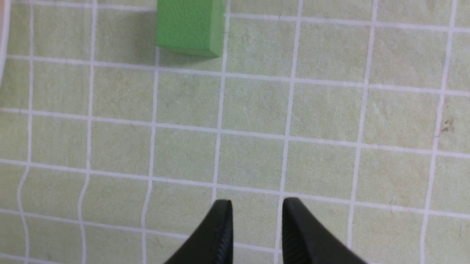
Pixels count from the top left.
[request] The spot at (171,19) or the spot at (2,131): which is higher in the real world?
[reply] spot at (171,19)
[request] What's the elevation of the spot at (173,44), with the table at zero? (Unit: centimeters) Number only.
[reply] 3.5
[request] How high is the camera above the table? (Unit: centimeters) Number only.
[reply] 23.3
